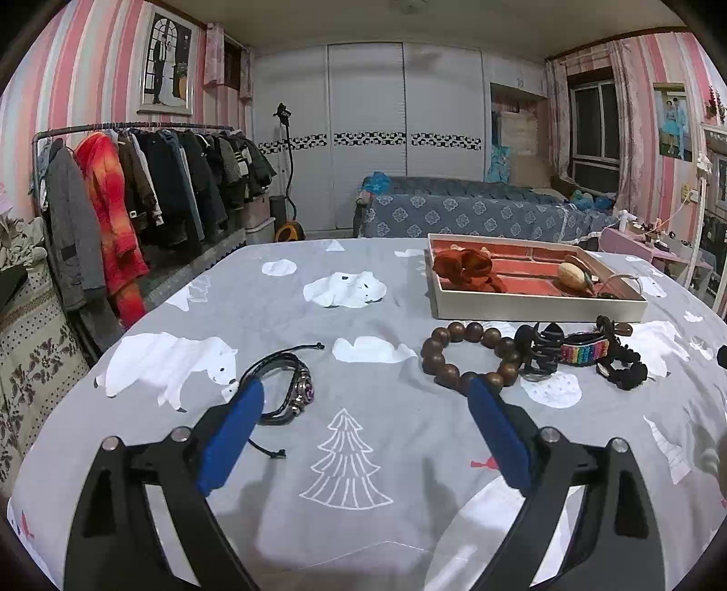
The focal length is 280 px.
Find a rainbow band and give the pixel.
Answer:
(584,353)

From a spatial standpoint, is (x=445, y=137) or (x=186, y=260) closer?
(x=186, y=260)

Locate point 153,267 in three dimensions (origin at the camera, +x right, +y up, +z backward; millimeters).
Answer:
(-1455, 217, -1534)

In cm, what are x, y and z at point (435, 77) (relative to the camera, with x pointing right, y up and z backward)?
(87.6, 268.5, -254.7)

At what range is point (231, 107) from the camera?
2416 mm

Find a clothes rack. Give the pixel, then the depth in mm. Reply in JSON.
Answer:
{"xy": [136, 191], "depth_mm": 893}

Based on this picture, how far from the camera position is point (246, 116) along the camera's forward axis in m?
2.79

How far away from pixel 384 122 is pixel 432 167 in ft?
2.66

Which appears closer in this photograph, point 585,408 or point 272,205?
point 585,408

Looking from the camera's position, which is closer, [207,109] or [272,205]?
[207,109]

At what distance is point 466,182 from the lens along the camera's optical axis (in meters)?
2.96

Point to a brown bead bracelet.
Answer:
[468, 359]

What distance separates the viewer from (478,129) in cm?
282.3

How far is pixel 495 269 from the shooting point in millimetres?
421

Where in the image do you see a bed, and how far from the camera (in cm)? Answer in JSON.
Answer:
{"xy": [477, 214], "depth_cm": 143.6}

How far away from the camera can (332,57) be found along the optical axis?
247.4 cm

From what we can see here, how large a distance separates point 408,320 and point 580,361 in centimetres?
19.1

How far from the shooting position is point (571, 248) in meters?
0.45

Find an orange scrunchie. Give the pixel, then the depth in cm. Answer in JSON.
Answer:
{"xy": [468, 268], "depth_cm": 31.0}

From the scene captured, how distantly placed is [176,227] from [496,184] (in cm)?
330.0

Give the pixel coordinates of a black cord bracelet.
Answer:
(286, 387)

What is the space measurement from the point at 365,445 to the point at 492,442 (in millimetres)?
108

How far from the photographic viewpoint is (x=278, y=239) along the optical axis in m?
3.06
